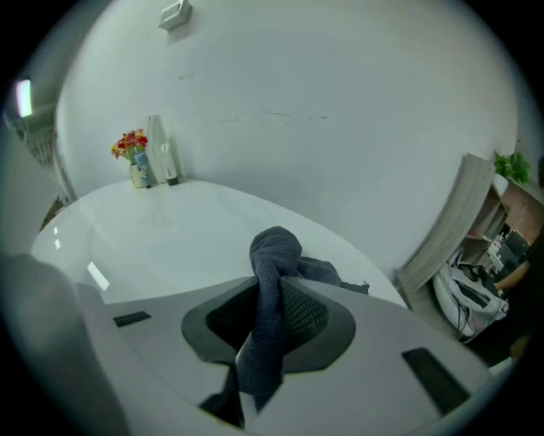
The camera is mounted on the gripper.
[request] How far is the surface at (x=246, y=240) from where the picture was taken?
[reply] About 175 millimetres.
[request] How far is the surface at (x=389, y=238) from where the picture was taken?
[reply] About 395 millimetres.
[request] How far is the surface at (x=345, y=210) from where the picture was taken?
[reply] About 369 millimetres.
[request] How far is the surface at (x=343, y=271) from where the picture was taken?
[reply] About 137 millimetres.
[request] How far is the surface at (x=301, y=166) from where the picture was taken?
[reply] About 322 millimetres.
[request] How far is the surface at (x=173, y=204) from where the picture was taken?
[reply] About 243 millimetres.
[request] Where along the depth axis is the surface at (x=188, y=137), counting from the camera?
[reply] About 311 millimetres.
